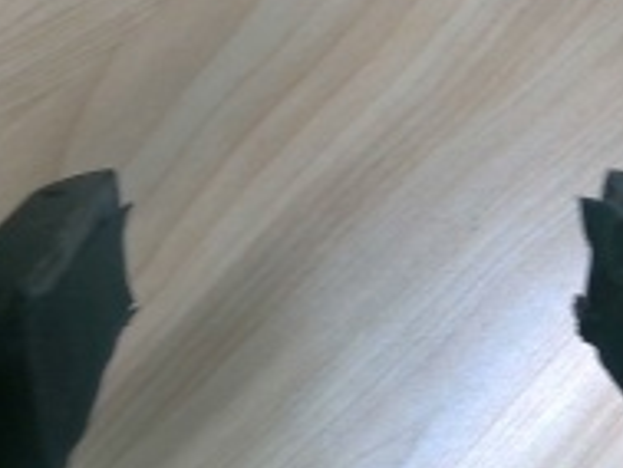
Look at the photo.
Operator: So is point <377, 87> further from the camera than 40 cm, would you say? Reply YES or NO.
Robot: NO
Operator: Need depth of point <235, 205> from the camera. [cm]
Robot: 19.7 cm
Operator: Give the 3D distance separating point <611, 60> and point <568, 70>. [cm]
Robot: 1.5 cm
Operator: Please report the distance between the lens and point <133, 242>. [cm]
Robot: 19.1 cm
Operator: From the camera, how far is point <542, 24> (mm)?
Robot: 224 mm
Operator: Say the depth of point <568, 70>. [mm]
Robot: 221 mm
